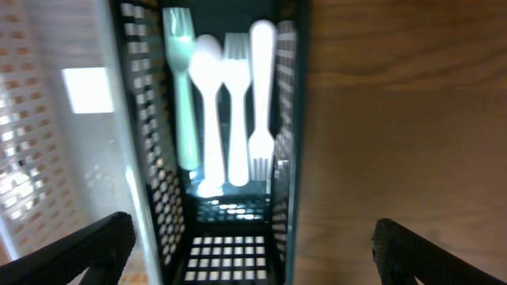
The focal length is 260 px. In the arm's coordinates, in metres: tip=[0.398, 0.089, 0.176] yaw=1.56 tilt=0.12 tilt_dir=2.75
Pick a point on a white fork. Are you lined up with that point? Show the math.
White fork: at (263, 30)
Spot straight below the gripper: (244, 121)
Error right in the picture ≈ 0.017 m
Error up in the picture ≈ 0.085 m
Picture right, in the arm's axes = (cos(yaw), sin(yaw)) = (cos(1.56), sin(1.56)) = (0.011, 1.000)
Picture up, in the arm's axes = (-sin(yaw), cos(yaw)) = (-1.000, 0.011)
Move = error right × picture right + error up × picture up = 0.017 × (0.011, 1.000) + 0.085 × (-1.000, 0.011) = (-0.085, 0.018) m
Goal = tip + move = (0.398, 0.089) + (-0.085, 0.018) = (0.313, 0.107) m
Length of the move = √((-0.085)² + 0.018²) = 0.087 m
Lined up (within 0.02 m)? 0.087 ≥ 0.02, so no
